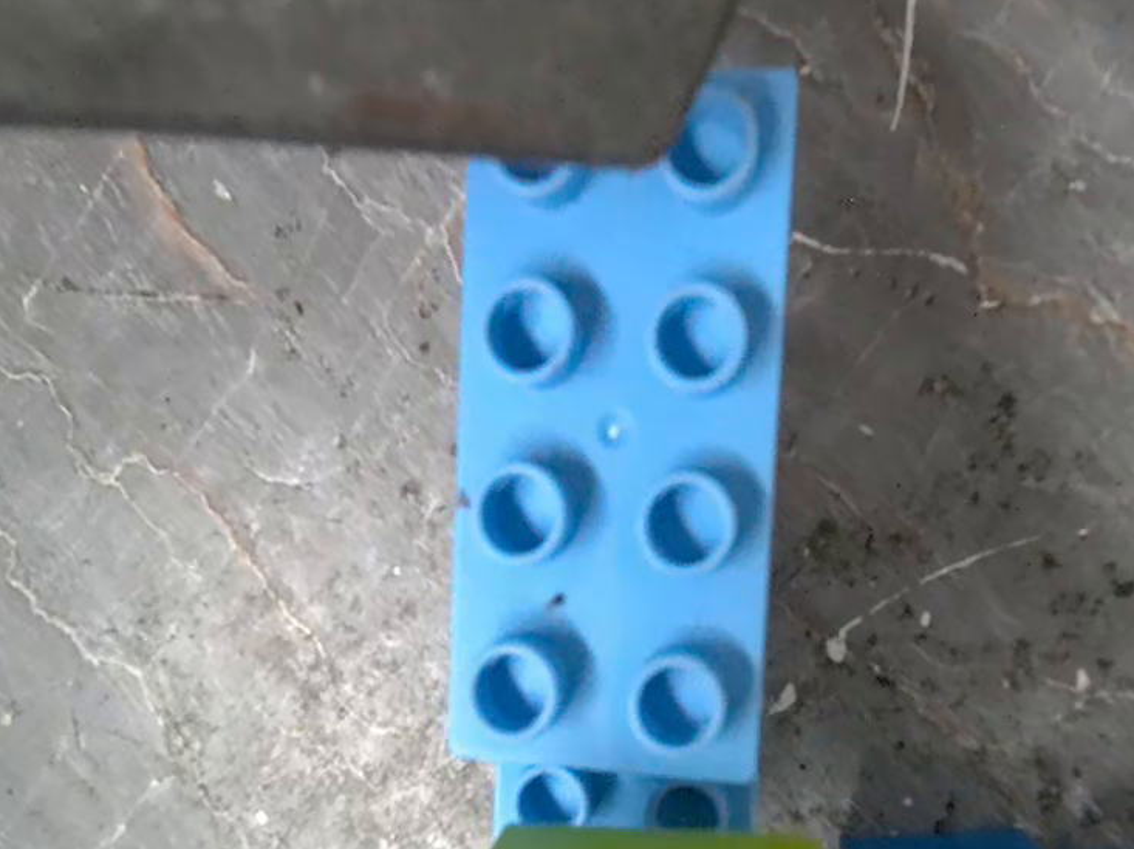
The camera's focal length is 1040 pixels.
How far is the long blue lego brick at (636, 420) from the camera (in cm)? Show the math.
Physical size ≈ 3.0 cm
Endpoints: (459, 411), (776, 428)
Apparent size = √((776 − 459)² + (428 − 411)²) = 317 px
Depth = focal length × physical size ÷ apparent size = 1040 × 3.0 ÷ 317 = 9.8 cm
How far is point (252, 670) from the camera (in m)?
0.189
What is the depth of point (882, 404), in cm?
17.2
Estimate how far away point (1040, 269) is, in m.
0.168
